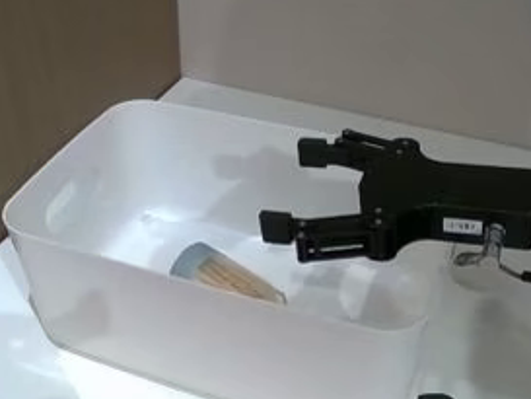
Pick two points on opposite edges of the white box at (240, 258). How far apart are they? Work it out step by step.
Real size ≈ 32.5 cm
Edges: (20, 190), (427, 316)
Size in pixels = sqrt((427 - 20)^2 + (316 - 190)^2) = 426 px
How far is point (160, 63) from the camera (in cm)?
89.8
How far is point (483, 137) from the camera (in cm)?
82.0
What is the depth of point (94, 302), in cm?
52.5
